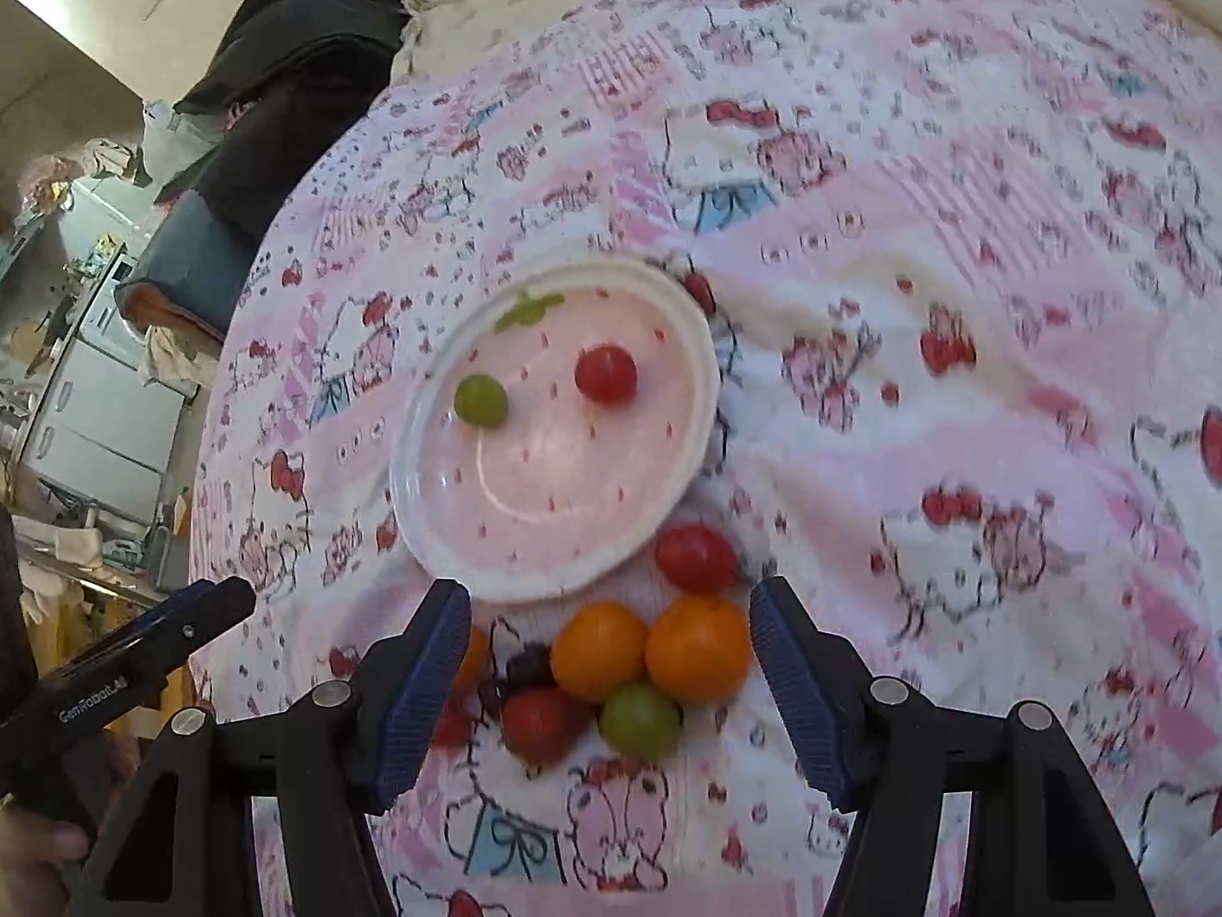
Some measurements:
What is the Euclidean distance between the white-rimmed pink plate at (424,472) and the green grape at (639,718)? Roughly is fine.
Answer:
0.20 m
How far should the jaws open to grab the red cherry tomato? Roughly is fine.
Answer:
0.03 m
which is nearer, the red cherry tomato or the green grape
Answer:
the green grape
